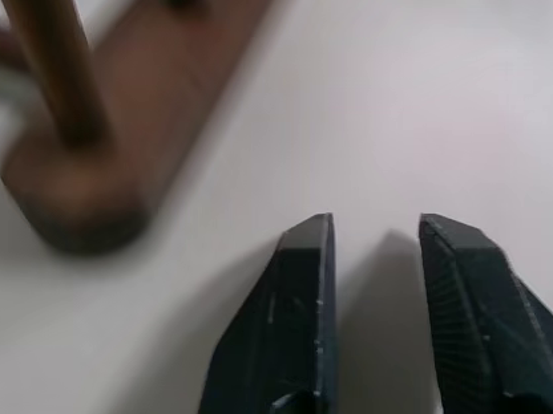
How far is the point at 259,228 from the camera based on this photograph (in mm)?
110

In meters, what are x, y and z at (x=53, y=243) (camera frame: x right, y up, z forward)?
(-0.041, -0.007, 0.103)

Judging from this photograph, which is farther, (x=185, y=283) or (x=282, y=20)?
(x=282, y=20)

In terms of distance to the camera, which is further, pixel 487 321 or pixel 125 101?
pixel 125 101

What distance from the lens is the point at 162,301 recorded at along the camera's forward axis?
101 mm

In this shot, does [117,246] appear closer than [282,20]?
Yes

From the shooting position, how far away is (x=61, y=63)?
82mm

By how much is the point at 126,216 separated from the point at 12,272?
2.3 centimetres

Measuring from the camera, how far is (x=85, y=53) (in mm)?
85

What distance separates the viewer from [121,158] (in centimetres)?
9.9

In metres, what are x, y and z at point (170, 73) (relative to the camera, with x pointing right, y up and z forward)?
(-0.022, 0.028, 0.113)

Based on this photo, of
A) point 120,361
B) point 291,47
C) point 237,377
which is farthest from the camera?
point 291,47

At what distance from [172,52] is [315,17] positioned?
0.164 ft

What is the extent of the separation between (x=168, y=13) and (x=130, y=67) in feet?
0.064

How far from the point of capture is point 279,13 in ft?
0.480

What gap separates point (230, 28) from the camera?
0.125m

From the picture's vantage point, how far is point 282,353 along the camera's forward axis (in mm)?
64

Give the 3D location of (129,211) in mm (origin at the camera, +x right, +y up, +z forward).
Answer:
(-27, -1, 99)

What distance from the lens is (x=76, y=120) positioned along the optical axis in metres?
0.092

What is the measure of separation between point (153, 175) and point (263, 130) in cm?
3.2

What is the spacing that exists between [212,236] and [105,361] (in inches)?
1.18

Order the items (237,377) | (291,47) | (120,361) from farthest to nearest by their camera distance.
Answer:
(291,47) → (120,361) → (237,377)
